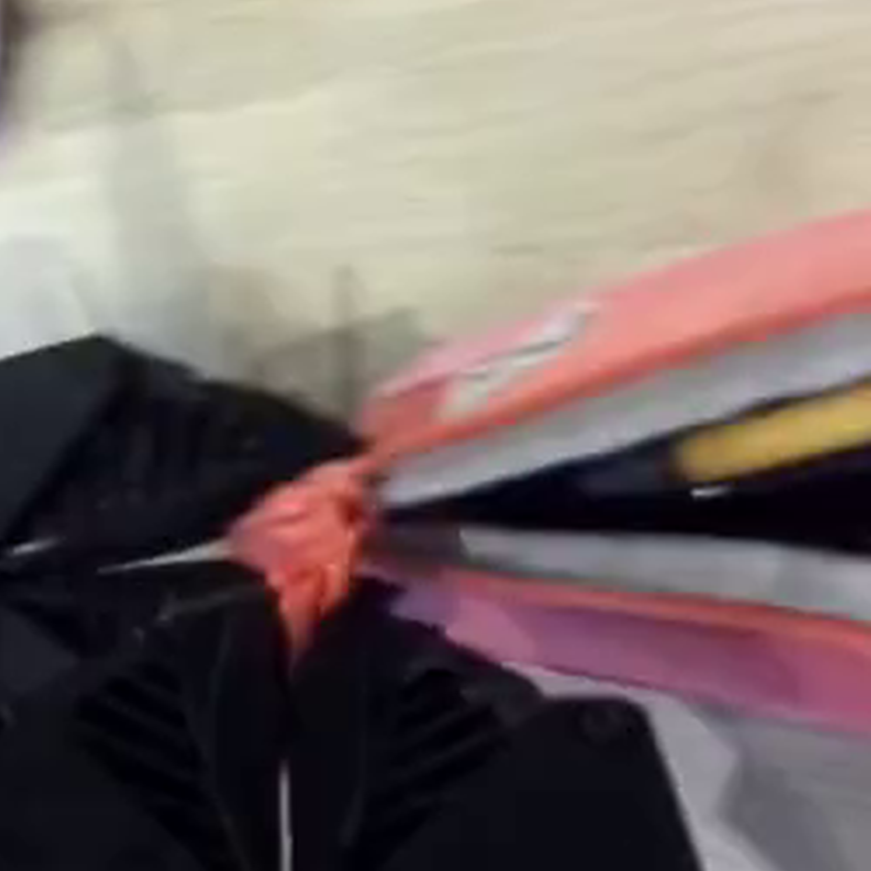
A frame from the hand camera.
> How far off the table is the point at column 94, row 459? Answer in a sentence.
It's 10.0 centimetres up.
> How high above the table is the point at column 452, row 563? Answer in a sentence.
It's 7.1 centimetres up.
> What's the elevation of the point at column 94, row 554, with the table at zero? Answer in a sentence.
It's 10.0 centimetres up.
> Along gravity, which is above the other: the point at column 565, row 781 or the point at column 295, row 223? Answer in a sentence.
The point at column 565, row 781 is higher.
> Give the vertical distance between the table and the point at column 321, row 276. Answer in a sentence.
Its height is 0.0 centimetres.
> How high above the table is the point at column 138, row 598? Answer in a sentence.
Its height is 10.1 centimetres.
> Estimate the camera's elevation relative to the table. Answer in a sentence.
The camera is at 27.4 centimetres.
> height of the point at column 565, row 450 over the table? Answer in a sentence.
Its height is 7.4 centimetres.
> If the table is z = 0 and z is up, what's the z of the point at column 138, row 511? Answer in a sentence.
Its height is 9.6 centimetres.
